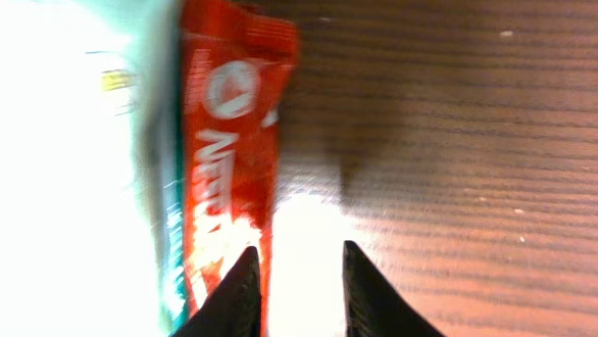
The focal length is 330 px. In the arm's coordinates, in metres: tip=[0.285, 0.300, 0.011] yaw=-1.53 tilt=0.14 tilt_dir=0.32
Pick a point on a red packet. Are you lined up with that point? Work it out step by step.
Red packet: pixel (239, 42)
Going straight down, the gripper lands at: (296, 234)
Error right in the image ≈ -0.012 m
Error up in the image ≈ 0.063 m
Image right, in the arm's axes = (cos(yaw), sin(yaw)) = (cos(-1.53), sin(-1.53)) = (0.041, -0.999)
Image up, in the arm's axes = (-sin(yaw), cos(yaw)) = (0.999, 0.041)
Move = error right · image right + error up · image up = -0.012 · (0.041, -0.999) + 0.063 · (0.999, 0.041) = (0.062, 0.015) m
New position = tip + move = (0.285, 0.300) + (0.062, 0.015) = (0.347, 0.315) m
Distance to move = √(0.062² + 0.015²) = 0.064 m
Lined up (within 0.02 m)? 0.064 ≥ 0.02, so no
